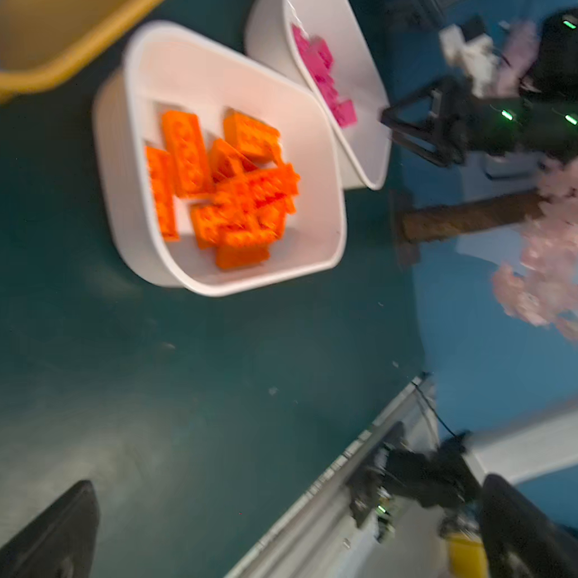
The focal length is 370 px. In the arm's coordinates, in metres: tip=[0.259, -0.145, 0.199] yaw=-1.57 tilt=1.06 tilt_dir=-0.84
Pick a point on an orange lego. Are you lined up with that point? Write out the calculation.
Orange lego: at (181, 129)
Spot straight below the gripper: (9, 412)
Gap right in the image ≈ 0.090 m
Gap up in the image ≈ 0.187 m
Image right, in the arm's axes = (cos(yaw), sin(yaw)) = (cos(-1.57), sin(-1.57)) = (0.001, -1.000)
Image up, in the arm's axes = (-sin(yaw), cos(yaw)) = (1.000, 0.001)
Move = gap right × image right + gap up × image up = 0.090 × (0.001, -1.000) + 0.187 × (1.000, 0.001) = (0.187, -0.090) m
New position = tip + move = (0.259, -0.145) + (0.187, -0.090) = (0.446, -0.235) m
Distance to move = √(0.187² + (-0.090)²) = 0.208 m
Lined up (within 0.02 m)? 0.208 ≥ 0.02, so no
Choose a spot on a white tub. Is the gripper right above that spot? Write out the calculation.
White tub: at (181, 71)
Spot straight below the gripper: (9, 412)
Gap right in the image ≈ 0.075 m
Gap up in the image ≈ 0.218 m
Image right, in the arm's axes = (cos(yaw), sin(yaw)) = (cos(-1.57), sin(-1.57)) = (0.001, -1.000)
Image up, in the arm's axes = (-sin(yaw), cos(yaw)) = (1.000, 0.001)
Move = gap right × image right + gap up × image up = 0.075 × (0.001, -1.000) + 0.218 × (1.000, 0.001) = (0.218, -0.075) m
New position = tip + move = (0.259, -0.145) + (0.218, -0.075) = (0.477, -0.220) m
Distance to move = √(0.218² + (-0.075)²) = 0.231 m
Lined up (within 0.02 m)? 0.231 ≥ 0.02, so no
